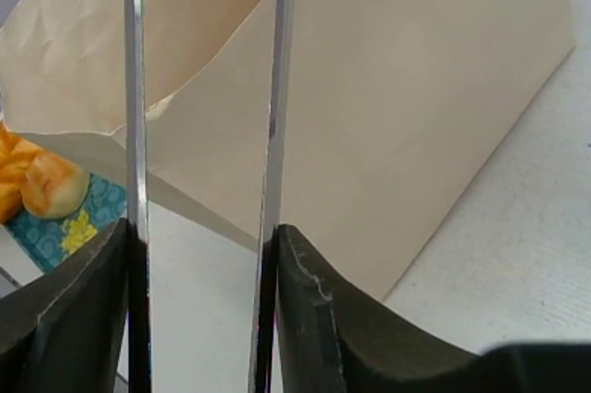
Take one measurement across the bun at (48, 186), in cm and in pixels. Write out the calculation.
True span ≈ 6.8 cm
Endpoints: (25, 176), (82, 202)
Span in pixels = √((82 − 25)² + (202 − 176)²) = 63 px
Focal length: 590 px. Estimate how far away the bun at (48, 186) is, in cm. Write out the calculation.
Distance from the camera = focal length × true span ÷ span in pixels = 590 × 6.8 ÷ 63 = 63.7 cm
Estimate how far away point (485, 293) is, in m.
0.417
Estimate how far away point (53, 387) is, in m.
0.080
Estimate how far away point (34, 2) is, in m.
0.280
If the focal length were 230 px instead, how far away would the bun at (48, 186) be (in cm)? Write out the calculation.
Distance from the camera = focal length × true span ÷ span in pixels = 230 × 6.8 ÷ 63 = 24.8 cm
